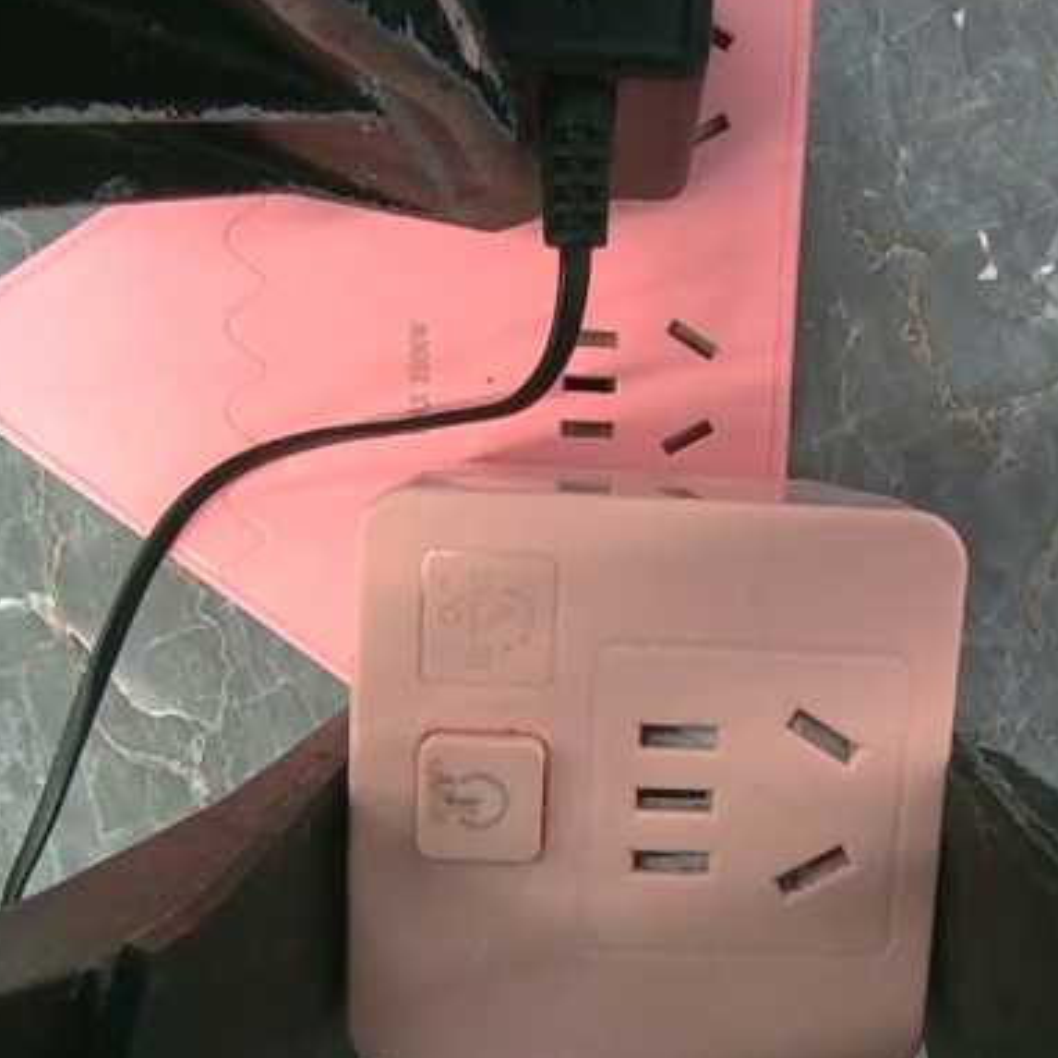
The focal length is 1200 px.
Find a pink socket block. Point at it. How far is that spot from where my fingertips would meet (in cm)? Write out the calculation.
Where the fingertips would meet: pixel (646, 723), depth ≈ 15.0 cm
Pink socket block: pixel (660, 668), depth ≈ 11.6 cm
Forward = object depth − fingertip depth = 11.6 − 15.0 = -3.4 cm
Right of the fingertips ≈ 0.2 cm
Down from the fingertips ≈ -0.9 cm
Total distance = √(forward² + right² + down²) = √((-3.4)² + 0.2² + (-0.9)²) = 3.5 cm
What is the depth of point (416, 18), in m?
0.089
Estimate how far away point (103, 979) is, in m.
0.069
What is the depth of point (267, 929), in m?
0.095
